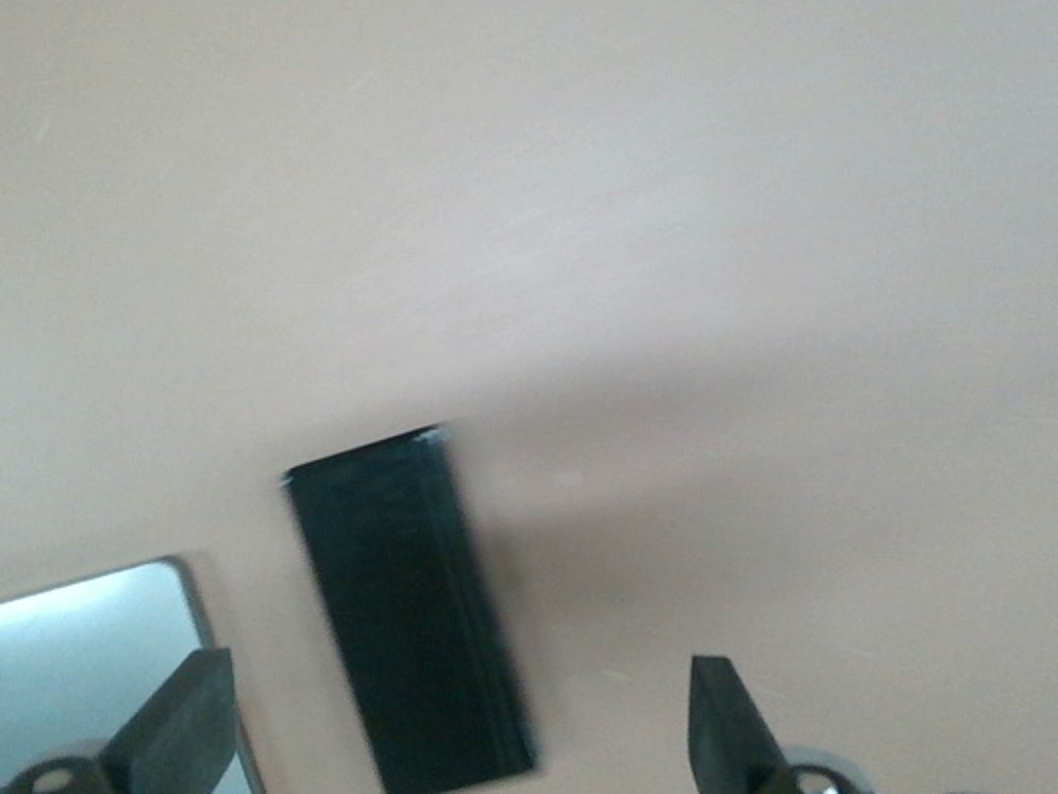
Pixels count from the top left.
What's your best estimate of how long the phone located at (x=407, y=615) is? -> 15.6 centimetres.
Compared to 3 centimetres, is the phone located at (x=407, y=615) wider? (Y/N) -> Y.
Say the depth of the phone located at (x=407, y=615). -> 33.6 centimetres.
